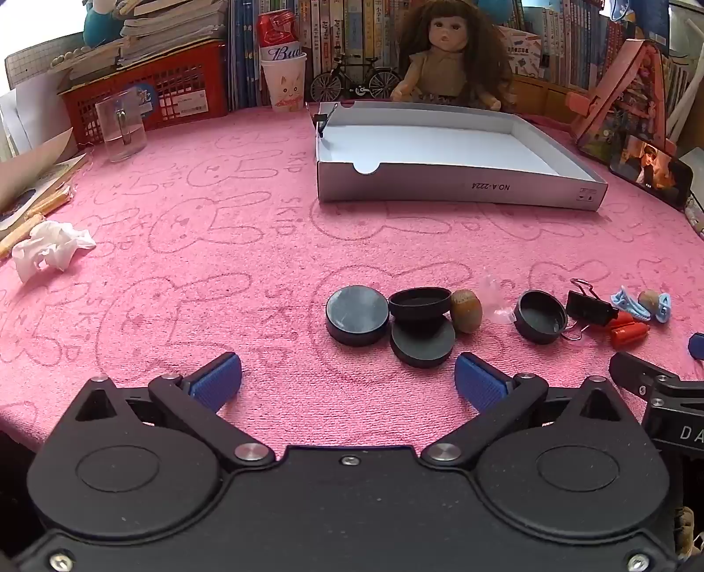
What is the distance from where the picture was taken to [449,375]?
0.502 feet

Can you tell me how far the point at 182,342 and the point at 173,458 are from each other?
0.126 metres

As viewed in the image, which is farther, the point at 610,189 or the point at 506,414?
the point at 610,189

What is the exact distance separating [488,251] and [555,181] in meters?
0.122

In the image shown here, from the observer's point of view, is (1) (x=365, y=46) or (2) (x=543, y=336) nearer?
(2) (x=543, y=336)

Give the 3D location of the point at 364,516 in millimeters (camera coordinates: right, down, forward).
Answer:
(2, 39, 43)

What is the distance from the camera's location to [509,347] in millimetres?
164

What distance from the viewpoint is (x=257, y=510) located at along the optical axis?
0.044 m

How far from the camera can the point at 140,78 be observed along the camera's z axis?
0.441 metres

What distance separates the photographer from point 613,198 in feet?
1.030

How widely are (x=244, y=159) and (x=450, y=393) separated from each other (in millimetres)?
320

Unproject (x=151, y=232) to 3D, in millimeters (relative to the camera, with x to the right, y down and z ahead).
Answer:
(-169, -38, 242)

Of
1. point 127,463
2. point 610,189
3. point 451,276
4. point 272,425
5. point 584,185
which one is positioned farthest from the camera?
point 610,189

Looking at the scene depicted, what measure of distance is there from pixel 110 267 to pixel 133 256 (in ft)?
0.075

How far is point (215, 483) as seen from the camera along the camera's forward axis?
4.8 centimetres

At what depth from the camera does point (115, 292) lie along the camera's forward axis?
7.45 inches

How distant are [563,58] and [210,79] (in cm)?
71.0

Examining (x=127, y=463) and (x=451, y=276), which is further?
(x=451, y=276)

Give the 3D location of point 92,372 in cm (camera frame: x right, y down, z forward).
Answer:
(-15.2, 5.6, 14.3)

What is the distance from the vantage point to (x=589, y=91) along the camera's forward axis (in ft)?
1.716

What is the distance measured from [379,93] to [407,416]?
567 mm

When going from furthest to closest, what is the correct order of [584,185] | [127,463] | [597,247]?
[584,185]
[597,247]
[127,463]

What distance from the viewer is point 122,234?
0.241 m
